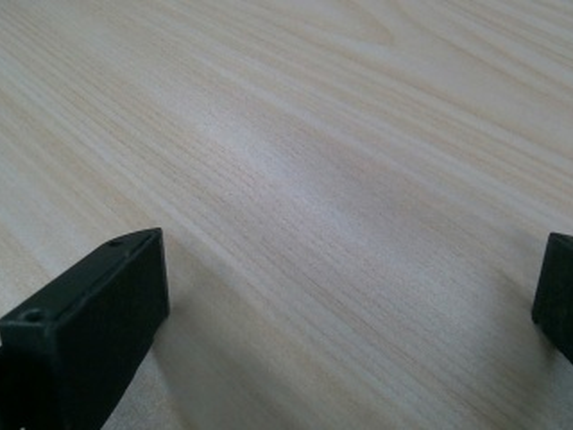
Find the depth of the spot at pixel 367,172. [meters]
about 0.116 m

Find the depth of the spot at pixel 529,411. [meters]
about 0.085 m

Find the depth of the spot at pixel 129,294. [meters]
about 0.066 m

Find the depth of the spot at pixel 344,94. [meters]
about 0.130 m

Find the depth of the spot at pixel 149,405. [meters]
about 0.091 m

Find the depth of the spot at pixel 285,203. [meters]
about 0.113 m

